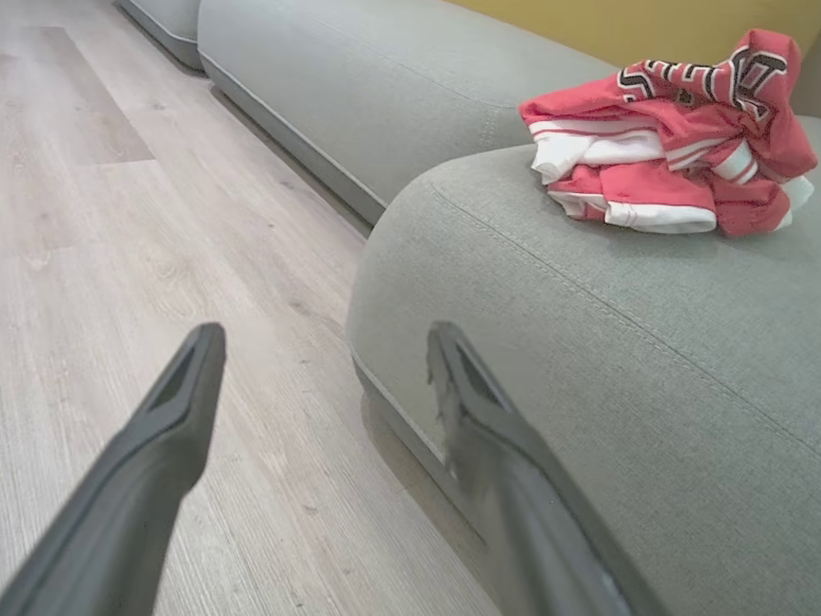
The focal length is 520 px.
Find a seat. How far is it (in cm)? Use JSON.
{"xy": [725, 388], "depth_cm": 32.4}
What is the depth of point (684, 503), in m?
0.326
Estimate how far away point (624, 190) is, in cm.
39.9
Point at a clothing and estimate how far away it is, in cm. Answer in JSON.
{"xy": [673, 134], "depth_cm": 39.0}
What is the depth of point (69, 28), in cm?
199.8
